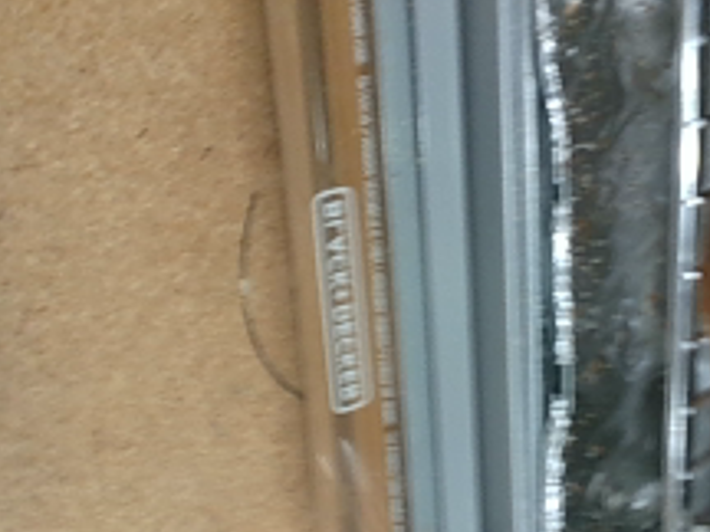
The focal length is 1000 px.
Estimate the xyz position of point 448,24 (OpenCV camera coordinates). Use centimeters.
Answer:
(2.3, -5.9, 25.0)

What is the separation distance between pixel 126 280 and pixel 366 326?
71 millimetres

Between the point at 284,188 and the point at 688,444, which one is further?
the point at 284,188

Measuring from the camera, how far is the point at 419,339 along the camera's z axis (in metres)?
0.271

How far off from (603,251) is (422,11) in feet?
0.399

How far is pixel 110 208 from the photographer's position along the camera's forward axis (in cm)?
27.7

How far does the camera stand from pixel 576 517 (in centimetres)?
35.4

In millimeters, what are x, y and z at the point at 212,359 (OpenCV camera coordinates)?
(-44, 29, 310)

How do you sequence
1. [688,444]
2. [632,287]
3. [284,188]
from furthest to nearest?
[632,287] > [284,188] > [688,444]

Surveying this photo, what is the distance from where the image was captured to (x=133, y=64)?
0.274 m

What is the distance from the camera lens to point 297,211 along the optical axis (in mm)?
314

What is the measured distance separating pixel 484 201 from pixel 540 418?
67mm

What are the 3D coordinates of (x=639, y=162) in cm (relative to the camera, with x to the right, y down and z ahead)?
(9.4, -3.4, 33.1)

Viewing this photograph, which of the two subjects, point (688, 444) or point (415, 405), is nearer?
point (688, 444)

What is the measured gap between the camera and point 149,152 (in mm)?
282

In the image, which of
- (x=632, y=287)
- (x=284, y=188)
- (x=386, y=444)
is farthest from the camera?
(x=632, y=287)

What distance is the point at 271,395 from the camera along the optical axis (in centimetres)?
32.9

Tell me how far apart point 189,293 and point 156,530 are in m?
0.074

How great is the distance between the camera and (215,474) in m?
0.320

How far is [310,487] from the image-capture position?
1.148 ft

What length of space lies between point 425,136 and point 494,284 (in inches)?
1.80

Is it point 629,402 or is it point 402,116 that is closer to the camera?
point 402,116

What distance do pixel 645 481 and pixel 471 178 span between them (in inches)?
7.04
